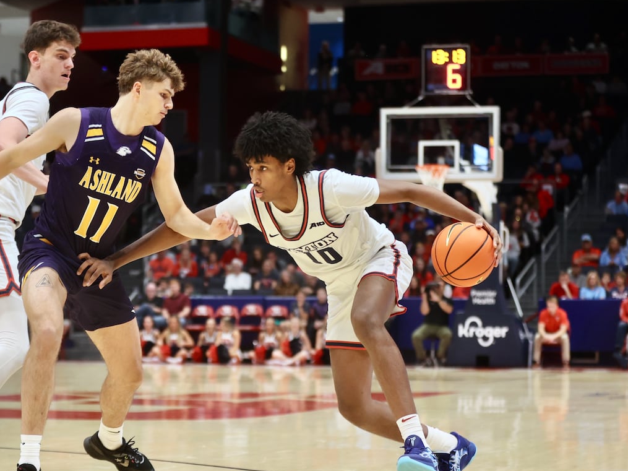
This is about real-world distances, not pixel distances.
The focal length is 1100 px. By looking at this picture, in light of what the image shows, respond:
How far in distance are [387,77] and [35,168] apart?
77.3ft

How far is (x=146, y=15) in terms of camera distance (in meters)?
23.9

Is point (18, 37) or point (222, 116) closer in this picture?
point (222, 116)

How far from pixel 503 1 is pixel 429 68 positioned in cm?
1368

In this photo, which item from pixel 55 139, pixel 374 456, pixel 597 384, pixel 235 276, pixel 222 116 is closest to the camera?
pixel 55 139

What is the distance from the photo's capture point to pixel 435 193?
16.2ft

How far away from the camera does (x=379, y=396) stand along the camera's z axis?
408 inches

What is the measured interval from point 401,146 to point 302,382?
6.40 meters

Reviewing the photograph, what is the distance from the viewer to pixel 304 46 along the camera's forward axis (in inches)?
1217

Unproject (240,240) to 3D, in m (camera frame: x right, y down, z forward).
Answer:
(-1.39, 0.09, 20.84)

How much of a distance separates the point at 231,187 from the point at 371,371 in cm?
1753

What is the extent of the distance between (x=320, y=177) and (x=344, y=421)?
3609mm

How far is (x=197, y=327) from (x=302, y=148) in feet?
42.7

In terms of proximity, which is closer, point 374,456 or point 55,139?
point 55,139

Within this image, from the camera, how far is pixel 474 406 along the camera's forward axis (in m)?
9.56

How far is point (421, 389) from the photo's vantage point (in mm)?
11670

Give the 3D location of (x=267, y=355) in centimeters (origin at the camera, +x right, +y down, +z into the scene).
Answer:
(-72, 187, 1716)

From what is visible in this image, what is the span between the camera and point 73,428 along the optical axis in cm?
769

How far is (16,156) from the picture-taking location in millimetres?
4777

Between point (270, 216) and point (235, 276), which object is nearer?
point (270, 216)

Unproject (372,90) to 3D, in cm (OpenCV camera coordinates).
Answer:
(146, -360, 2757)

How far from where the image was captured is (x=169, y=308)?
1790cm

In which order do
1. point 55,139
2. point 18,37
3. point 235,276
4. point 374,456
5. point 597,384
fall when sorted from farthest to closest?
point 18,37, point 235,276, point 597,384, point 374,456, point 55,139
